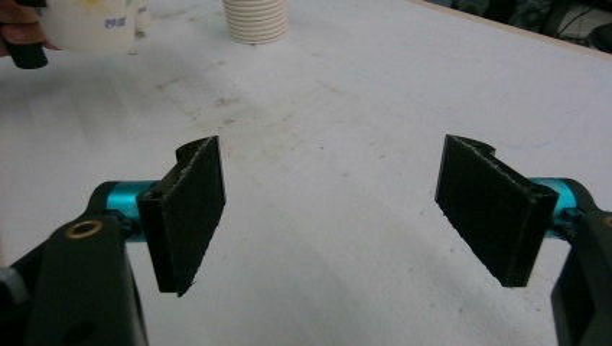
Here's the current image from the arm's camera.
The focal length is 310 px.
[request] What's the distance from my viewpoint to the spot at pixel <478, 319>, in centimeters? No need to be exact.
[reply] 15 cm, roughly.
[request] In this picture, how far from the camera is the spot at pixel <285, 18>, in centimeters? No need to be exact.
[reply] The camera is 37 cm from the spot at pixel <285, 18>.
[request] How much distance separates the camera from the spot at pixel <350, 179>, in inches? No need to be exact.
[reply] Its depth is about 8 in.
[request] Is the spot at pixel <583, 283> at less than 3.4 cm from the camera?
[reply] no
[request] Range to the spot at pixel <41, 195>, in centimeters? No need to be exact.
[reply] Depth: 21 cm.
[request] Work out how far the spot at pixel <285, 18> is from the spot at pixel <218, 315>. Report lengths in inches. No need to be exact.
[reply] Somewhere around 13 in.
